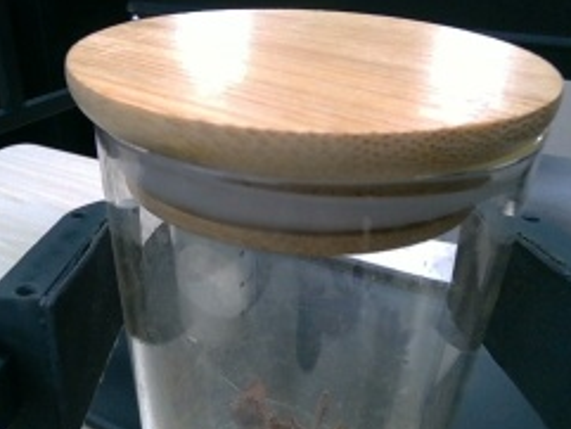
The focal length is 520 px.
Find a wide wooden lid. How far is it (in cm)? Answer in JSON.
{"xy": [306, 95], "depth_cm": 5.0}
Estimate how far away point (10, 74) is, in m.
0.282
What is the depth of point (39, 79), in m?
1.409
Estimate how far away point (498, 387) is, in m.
0.280
